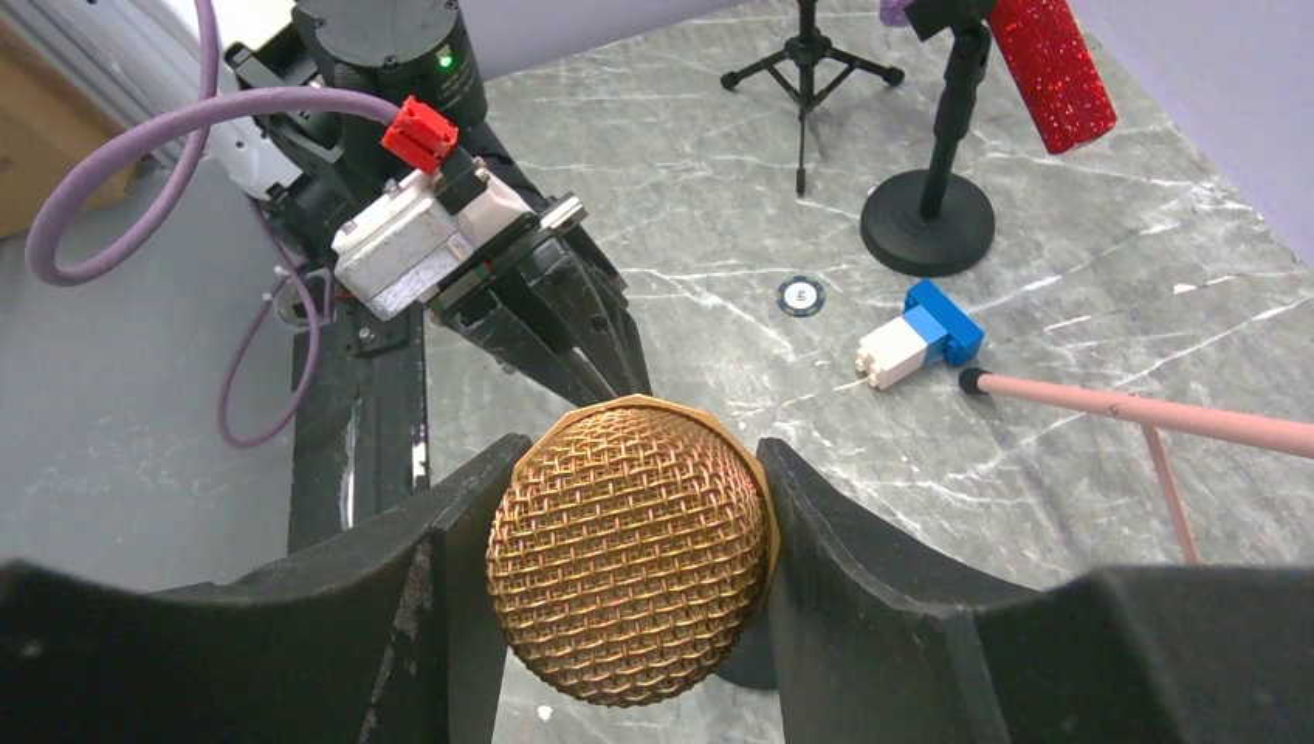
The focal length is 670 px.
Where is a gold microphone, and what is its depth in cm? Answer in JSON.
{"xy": [629, 552], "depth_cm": 9.9}
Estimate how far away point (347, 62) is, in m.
0.25
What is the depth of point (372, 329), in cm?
62.3
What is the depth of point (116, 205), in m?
0.78
